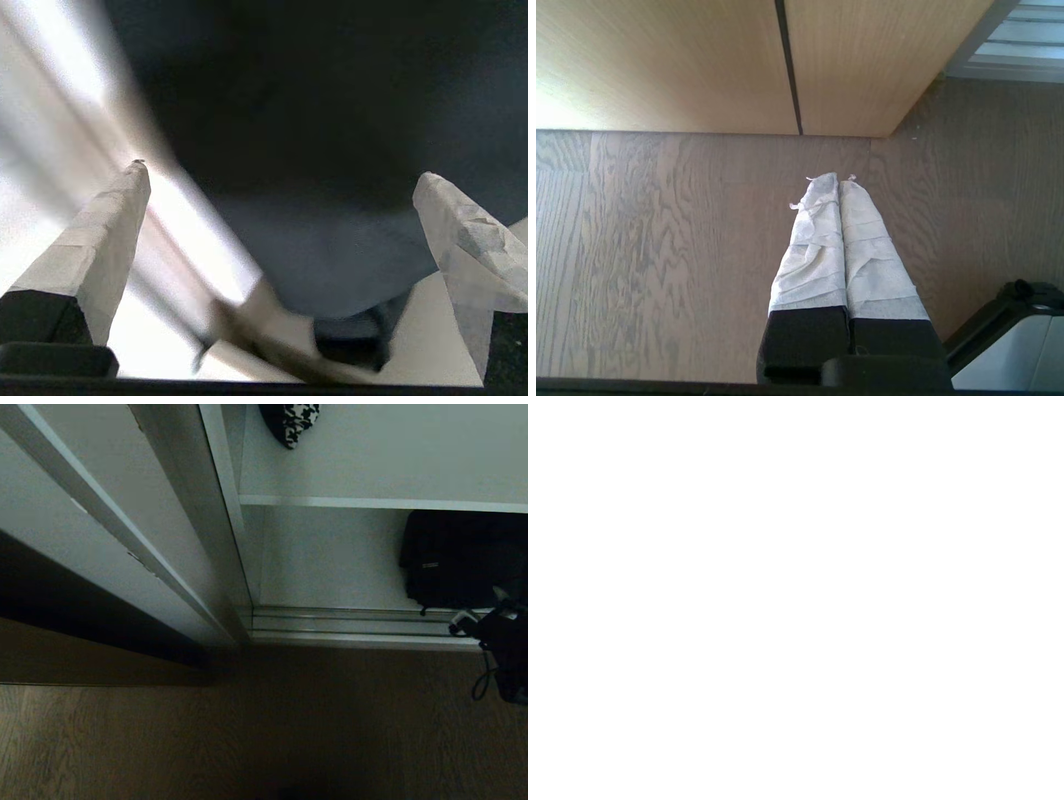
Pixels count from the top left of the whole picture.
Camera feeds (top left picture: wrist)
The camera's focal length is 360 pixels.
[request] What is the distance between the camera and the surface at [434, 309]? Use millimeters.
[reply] 257 millimeters.
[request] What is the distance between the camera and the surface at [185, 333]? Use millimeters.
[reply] 216 millimeters.
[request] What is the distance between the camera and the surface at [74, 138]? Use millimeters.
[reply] 137 millimeters.
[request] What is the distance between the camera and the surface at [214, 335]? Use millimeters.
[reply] 237 millimeters.
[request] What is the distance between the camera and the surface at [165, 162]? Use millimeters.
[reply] 172 millimeters.
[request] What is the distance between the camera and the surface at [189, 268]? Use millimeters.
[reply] 208 millimeters.
